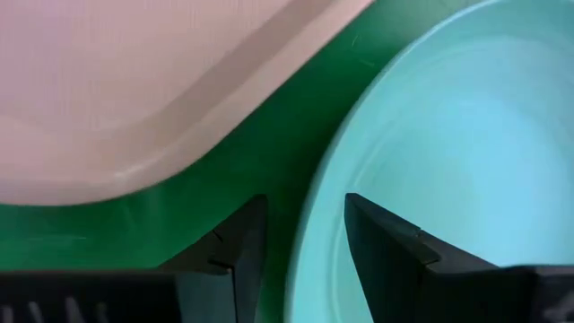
Q: Seen in this image, does the gripper lie right or left of the plate at x=451, y=148?
A: left
Q: To place the beige tray at x=136, y=76 at the plate at x=451, y=148, would a person move it down or up in the picture?
A: down
Q: Toward which side of the frame must the beige tray at x=136, y=76 be moved to get to the plate at x=451, y=148? Say left or right.
A: right
